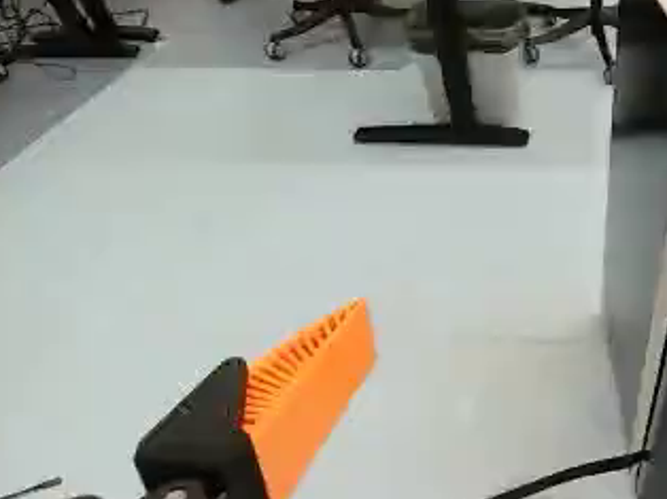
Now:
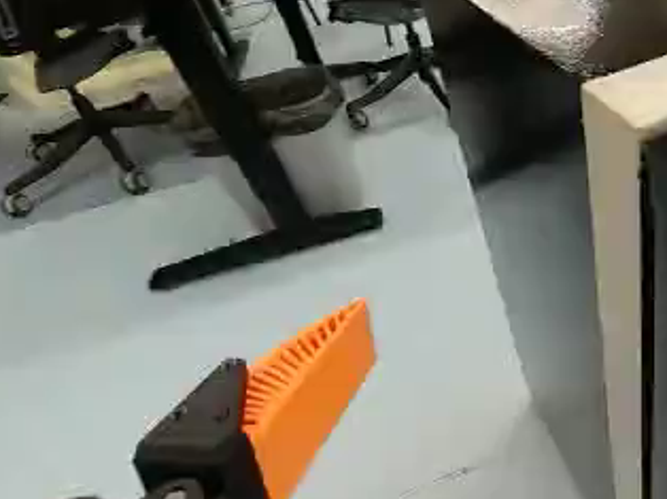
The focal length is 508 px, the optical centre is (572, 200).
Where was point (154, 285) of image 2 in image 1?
[357, 139]
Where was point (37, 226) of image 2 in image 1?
[283, 70]
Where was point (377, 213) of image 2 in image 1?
[525, 134]
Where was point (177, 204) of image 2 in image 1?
[384, 83]
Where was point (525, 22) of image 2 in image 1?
out of view
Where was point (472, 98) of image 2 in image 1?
[633, 63]
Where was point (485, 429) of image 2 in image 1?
[560, 319]
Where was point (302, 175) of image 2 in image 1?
[481, 86]
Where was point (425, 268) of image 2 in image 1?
[551, 188]
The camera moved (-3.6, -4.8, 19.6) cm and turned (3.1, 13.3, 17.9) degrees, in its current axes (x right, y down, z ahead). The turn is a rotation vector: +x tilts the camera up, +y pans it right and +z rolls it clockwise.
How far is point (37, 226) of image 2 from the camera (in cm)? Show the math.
In image 1: (283, 70)
Lens distortion: too large to triangulate
Depth by eye ≈ 156.7 cm
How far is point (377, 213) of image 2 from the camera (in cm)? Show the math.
In image 1: (525, 134)
Lens distortion: small
With the camera's turn undone = (525, 134) rotated by (-3.1, -13.3, -17.9) degrees = (389, 196)
Disparity in y = 196 - 213 = -17 px
Pixels from centre = 196 - 200 = -4 px
Depth = (focal length · move down - pixels from centre · move ahead) / disparity = (508 · (-4.8) - (-4) · 19.6) / (-17) = (-2438.4 - (-78.4)) / (-17) = -2360 / (-17) = 138.8 cm
